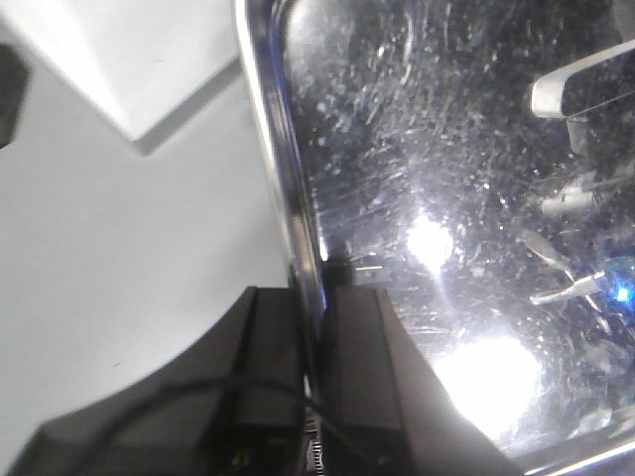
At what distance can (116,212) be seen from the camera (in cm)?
106.2

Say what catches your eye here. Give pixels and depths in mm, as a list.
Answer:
- shallow silver tray [446, 198]: 163 mm

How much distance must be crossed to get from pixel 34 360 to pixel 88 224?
28.9 centimetres

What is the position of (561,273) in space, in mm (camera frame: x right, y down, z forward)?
(89, 20, 172)

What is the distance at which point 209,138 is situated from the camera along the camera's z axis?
127.2cm

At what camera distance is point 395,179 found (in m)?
0.160

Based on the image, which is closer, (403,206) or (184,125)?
(403,206)

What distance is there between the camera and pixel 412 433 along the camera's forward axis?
0.070m

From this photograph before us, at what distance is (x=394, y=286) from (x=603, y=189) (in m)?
0.076

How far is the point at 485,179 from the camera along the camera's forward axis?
16.3 cm

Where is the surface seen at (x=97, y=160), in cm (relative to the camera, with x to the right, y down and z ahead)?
(-44.2, -11.8, 104.6)

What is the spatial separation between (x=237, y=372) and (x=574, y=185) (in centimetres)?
13.7

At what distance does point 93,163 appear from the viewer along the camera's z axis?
3.432 feet

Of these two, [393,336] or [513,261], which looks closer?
[393,336]

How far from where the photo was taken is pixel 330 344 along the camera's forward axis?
0.098m

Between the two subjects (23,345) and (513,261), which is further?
(23,345)

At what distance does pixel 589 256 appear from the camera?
0.169 metres

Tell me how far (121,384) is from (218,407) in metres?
1.194
